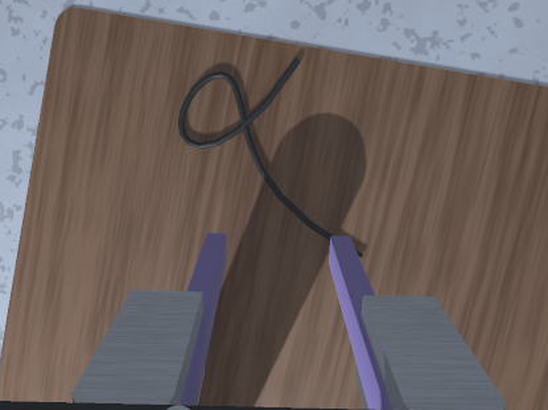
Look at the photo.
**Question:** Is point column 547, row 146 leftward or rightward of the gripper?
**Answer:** Right.

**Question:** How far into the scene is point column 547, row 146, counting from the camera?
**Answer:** 296mm.

